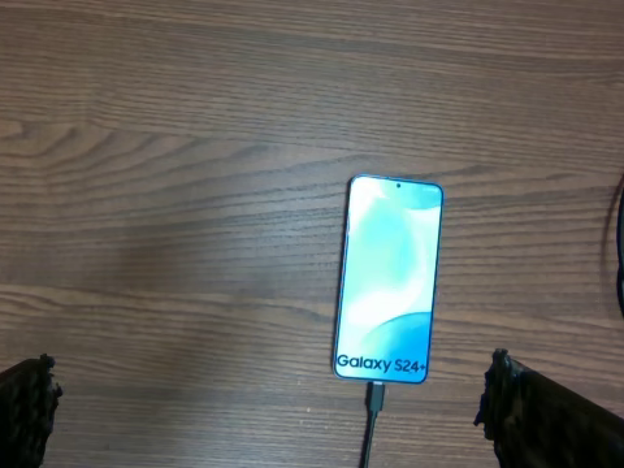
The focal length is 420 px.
Please say if the phone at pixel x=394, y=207 is on the left or right of the tool.
Right
How much reach is still needed along the approach axis to get level with the phone? (Unit: inches) Round it.
9 inches
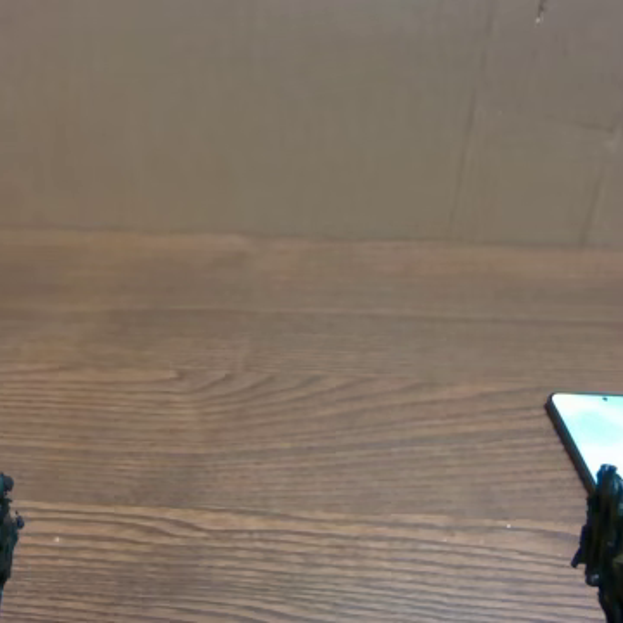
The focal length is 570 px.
Please say if the phone is on the left or right of the tool.
Right
How much reach is still needed along the approach axis to get level with the phone? (Unit: inches) Round it.
8 inches
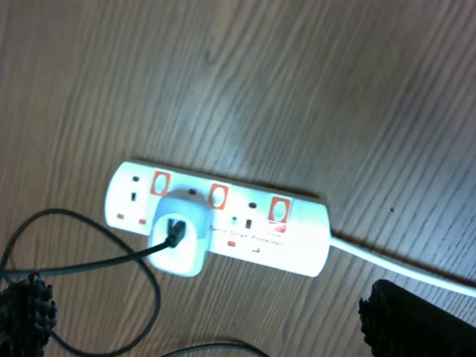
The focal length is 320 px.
Please say if the white plug at pixel x=182, y=207 is on the left or right of the tool.
Left
How much reach is still needed along the approach axis to get level with the white plug at pixel x=182, y=207? (Unit: inches) Round it.
6 inches
